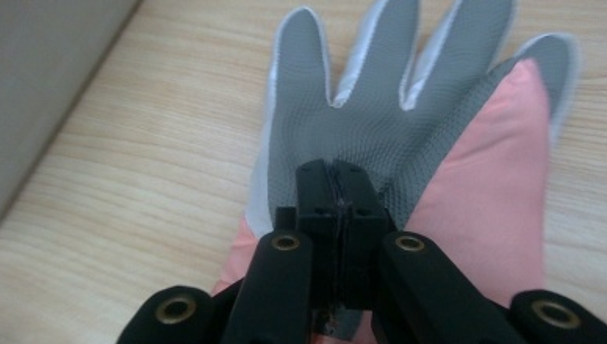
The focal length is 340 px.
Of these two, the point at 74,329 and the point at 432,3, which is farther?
the point at 432,3

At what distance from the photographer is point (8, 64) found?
16.5 cm

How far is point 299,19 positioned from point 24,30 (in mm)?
141

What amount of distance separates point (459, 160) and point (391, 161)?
0.02m

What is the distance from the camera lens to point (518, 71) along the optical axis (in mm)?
119

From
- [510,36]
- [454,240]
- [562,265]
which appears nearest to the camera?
[454,240]

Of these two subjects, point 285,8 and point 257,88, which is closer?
point 257,88

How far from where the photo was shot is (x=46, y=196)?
0.18 meters

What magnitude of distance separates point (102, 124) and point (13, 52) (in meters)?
0.05

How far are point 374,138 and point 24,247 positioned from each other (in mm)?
183

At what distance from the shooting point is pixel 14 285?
0.16 metres

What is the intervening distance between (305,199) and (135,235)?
4.55 inches

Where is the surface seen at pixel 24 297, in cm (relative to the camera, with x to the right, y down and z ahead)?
(-13.4, 6.0, 15.6)

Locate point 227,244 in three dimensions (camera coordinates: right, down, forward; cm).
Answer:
(-3.5, 3.3, 15.3)

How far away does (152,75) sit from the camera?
0.21 m

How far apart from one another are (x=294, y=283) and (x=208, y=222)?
107mm

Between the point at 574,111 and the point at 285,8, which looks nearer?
the point at 574,111

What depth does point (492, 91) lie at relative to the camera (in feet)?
0.39

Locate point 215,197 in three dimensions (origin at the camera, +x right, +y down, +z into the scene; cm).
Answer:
(-4.3, 1.3, 16.4)

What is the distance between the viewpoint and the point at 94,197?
175mm

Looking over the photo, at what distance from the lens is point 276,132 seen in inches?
5.11

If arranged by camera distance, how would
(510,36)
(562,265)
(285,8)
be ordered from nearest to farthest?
1. (562,265)
2. (510,36)
3. (285,8)

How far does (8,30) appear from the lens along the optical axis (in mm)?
162
